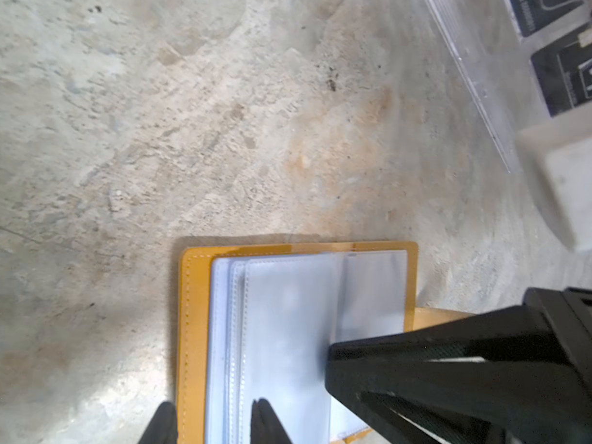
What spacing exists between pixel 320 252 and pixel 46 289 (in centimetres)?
11.9

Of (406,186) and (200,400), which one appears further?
(406,186)

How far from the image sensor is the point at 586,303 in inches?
5.74

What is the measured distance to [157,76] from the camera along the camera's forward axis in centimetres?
10.7

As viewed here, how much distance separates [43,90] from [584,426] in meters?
0.169

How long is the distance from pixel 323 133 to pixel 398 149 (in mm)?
63

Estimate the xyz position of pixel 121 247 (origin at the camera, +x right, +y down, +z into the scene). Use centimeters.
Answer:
(-6.0, 0.8, 10.0)

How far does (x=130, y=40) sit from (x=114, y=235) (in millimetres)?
62

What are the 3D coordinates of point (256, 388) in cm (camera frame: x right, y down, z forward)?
(-1.8, 6.8, 13.9)

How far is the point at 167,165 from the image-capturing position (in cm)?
11.1

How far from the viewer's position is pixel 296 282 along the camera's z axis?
15.2cm

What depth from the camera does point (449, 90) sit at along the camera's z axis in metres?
0.243

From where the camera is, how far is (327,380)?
0.160 m

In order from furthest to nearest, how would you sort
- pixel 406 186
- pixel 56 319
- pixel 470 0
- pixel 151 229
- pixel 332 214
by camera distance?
pixel 470 0 → pixel 406 186 → pixel 332 214 → pixel 151 229 → pixel 56 319

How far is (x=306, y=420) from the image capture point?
0.534ft

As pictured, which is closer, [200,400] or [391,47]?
[200,400]

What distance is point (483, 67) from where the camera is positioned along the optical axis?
273 mm

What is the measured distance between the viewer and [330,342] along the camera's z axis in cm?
16.9

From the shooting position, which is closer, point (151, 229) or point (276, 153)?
point (151, 229)

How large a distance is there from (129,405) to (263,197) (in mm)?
92

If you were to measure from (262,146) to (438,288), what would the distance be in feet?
0.564

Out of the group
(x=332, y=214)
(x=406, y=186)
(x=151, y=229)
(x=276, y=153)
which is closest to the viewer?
(x=151, y=229)

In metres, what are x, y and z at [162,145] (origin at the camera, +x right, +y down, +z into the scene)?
(-0.048, -0.026, 0.109)
